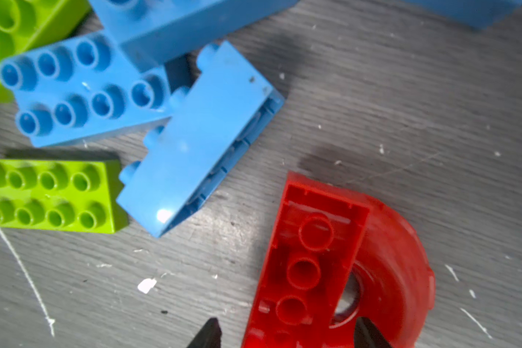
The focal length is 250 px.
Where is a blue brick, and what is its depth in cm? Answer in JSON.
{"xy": [83, 96], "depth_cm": 9.4}
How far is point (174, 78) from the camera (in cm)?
9.4
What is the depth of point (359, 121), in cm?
10.1
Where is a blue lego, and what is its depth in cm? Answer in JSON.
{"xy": [232, 102], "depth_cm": 7.5}
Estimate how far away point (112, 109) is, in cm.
8.8
